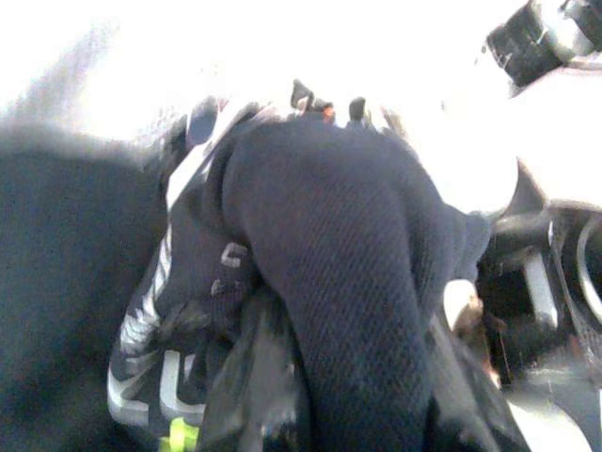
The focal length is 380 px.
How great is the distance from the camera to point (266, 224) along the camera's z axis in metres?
0.070

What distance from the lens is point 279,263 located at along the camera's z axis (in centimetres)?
6.7

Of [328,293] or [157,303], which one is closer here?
[328,293]

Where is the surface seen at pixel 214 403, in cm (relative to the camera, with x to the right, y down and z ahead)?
(-1.5, 2.9, 6.2)

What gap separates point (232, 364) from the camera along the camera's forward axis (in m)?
0.064

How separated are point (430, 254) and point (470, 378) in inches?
0.82

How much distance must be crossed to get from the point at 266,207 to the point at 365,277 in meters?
0.023

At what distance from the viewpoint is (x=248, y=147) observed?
0.081 m

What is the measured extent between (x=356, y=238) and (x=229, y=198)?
0.033m

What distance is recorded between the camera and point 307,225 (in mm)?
65

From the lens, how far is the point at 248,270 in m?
0.081

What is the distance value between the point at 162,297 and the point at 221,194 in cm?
3.4

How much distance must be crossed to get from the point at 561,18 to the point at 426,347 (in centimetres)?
31.4

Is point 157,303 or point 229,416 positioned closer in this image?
point 229,416

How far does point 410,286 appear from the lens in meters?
0.062

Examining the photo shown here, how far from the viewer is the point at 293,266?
65 mm

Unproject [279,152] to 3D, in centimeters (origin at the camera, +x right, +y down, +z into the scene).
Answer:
(-0.5, -1.4, 7.4)

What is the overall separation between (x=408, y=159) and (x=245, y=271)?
4.0 centimetres

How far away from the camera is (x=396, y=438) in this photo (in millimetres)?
56

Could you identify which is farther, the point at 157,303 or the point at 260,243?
the point at 157,303

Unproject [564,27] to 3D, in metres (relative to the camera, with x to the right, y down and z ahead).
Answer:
(0.186, -0.141, 0.272)
